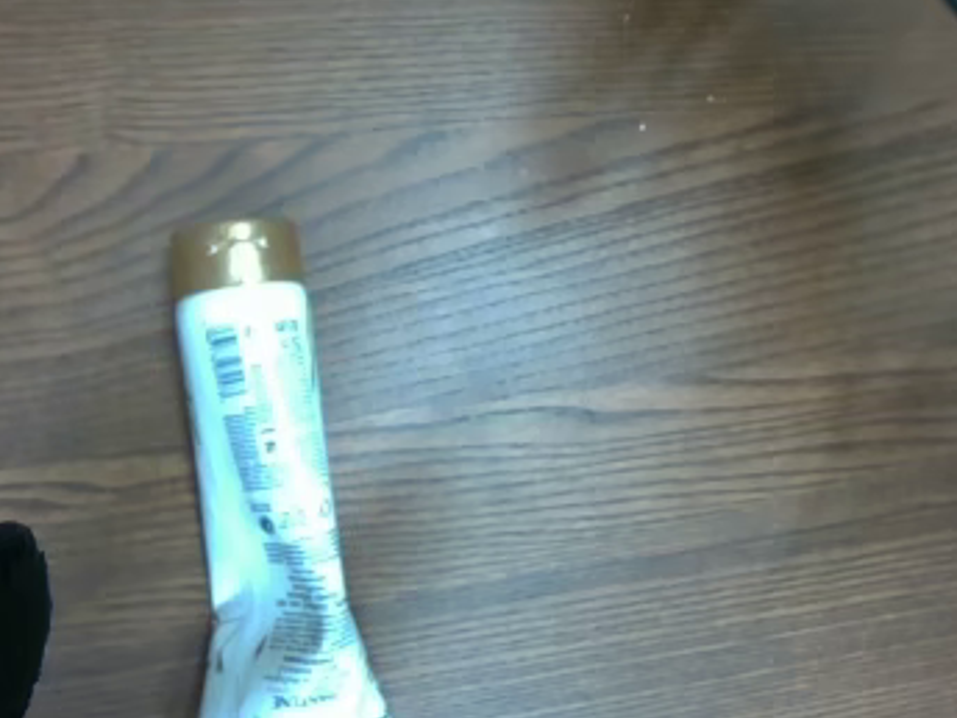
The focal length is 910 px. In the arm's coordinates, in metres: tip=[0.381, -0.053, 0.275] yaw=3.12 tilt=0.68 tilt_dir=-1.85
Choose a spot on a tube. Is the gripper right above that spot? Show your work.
Tube: at (293, 697)
Going straight down, the gripper lands at: (366, 471)
Error right in the image ≈ -0.023 m
Error up in the image ≈ -0.073 m
Image right, in the arm's axes = (cos(yaw), sin(yaw)) = (cos(3.12), sin(3.12)) = (-1.000, 0.022)
Image up, in the arm's axes = (-sin(yaw), cos(yaw)) = (-0.022, -1.000)
Move = error right × image right + error up × image up = -0.023 × (-1.000, 0.022) + (-0.073) × (-0.022, -1.000) = (0.025, 0.072) m
Goal = tip + move = (0.381, -0.053) + (0.025, 0.072) = (0.406, 0.019) m
Distance to move = √(0.025² + 0.072²) = 0.076 m
Lined up (within 0.02 m)? 0.076 ≥ 0.02, so no
